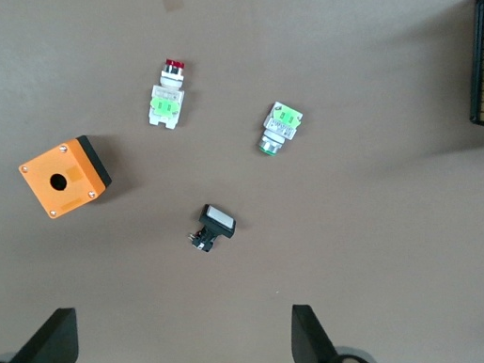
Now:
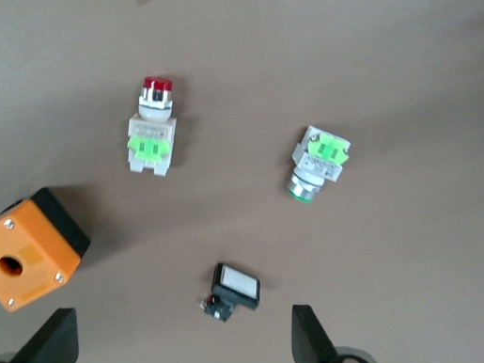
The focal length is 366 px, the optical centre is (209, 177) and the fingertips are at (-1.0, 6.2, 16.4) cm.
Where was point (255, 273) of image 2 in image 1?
[232, 213]
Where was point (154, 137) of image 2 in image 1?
[169, 99]
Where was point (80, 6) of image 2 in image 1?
[127, 9]
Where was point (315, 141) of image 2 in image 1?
[278, 110]
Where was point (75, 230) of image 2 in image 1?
[103, 169]
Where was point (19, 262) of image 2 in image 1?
[65, 179]
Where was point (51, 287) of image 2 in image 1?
[84, 201]
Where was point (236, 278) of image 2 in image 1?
[218, 214]
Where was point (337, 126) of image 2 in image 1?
[295, 104]
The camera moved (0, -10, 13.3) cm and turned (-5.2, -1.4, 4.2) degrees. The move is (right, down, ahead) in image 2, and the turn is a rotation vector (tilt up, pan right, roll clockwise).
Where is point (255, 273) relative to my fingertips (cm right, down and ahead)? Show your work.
In image 1: (232, 213)
Lens distortion: small
Without the rotation = (232, 213) rotated by (5.2, 1.4, -4.2) degrees = (242, 178)
Disparity in y = 178 - 273 = -95 px
Pixels from centre = 178 - 177 = 1 px
Depth = (focal length * move down - pixels from centre * move ahead) / disparity = (366 * (-10) - 1 * 13.3) / (-95) = (-3660 - 13.3) / (-95) = -3673.3 / (-95) = 38.7 cm
Right of the camera = (x - centre x) * depth / focal length = (255 - 209) * 38.7 / 366 = 4.9 cm
Down from the camera = (y - centre y) * depth / focal length = (273 - 177) * 38.7 / 366 = 10.2 cm
From the fingertips = (right, down, depth) - fingertips = (4.9, 10.2, 38.7) - (-1.0, 6.2, 16.4) = (5.9, 4.0, 22.3) cm
Between the fingers? no
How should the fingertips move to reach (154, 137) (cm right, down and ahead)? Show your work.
In image 1: (169, 99)
Lens distortion: small
Without the rotation = (169, 99) rotated by (5.2, 1.4, -4.2) degrees = (170, 67)
Disparity in y = 67 - 137 = -70 px
Pixels from centre = 67 - 177 = -110 px
Depth = (focal length * move down - pixels from centre * move ahead) / disparity = (366 * (-10) - (-110) * 13.3) / (-70) = (-3660 - (-1463)) / (-70) = -2197 / (-70) = 31.4 cm
Right of the camera = (x - centre x) * depth / focal length = (154 - 209) * 31.4 / 366 = -4.7 cm
Down from the camera = (y - centre y) * depth / focal length = (137 - 177) * 31.4 / 366 = -3.4 cm
From the fingertips = (right, down, depth) - fingertips = (-4.7, -3.4, 31.4) - (-1.0, 6.2, 16.4) = (-3.7, -9.6, 15.0) cm
Between the fingers? no
